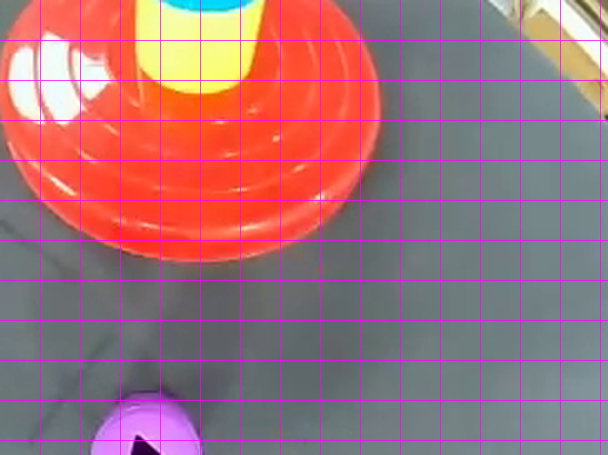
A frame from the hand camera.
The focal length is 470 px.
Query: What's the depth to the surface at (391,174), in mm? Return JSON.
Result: {"result_mm": 221}
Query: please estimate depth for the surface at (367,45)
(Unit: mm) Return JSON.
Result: {"result_mm": 245}
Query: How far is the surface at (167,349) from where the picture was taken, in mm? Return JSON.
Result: {"result_mm": 167}
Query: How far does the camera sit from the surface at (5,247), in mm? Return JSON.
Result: {"result_mm": 160}
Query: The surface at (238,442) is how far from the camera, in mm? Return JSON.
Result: {"result_mm": 165}
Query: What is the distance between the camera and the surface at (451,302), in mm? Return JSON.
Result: {"result_mm": 211}
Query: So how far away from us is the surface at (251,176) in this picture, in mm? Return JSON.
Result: {"result_mm": 176}
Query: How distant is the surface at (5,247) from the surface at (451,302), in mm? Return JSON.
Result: {"result_mm": 196}
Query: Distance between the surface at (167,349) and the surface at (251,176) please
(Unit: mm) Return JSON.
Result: {"result_mm": 73}
